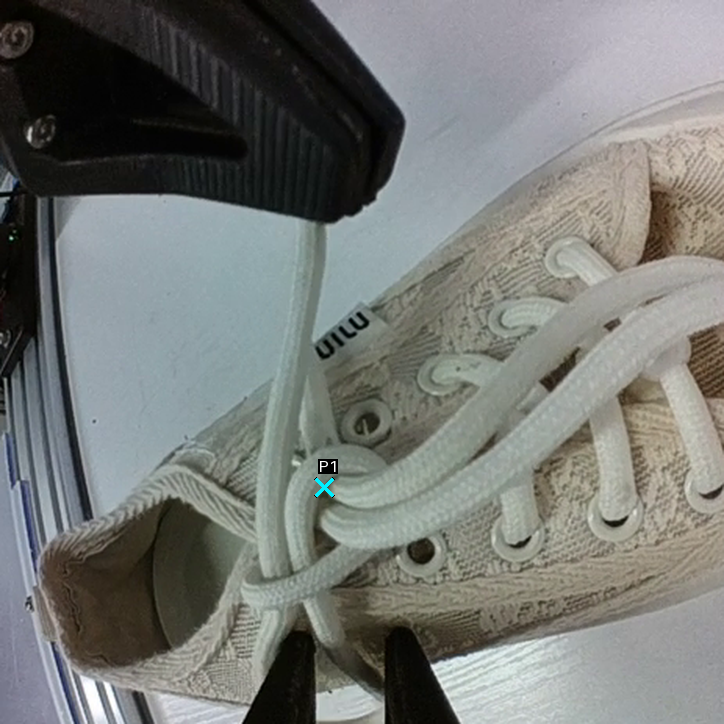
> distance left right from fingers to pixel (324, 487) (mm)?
Left 6 millimetres.
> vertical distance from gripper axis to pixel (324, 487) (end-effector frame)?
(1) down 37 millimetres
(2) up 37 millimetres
(2) up 37 millimetres
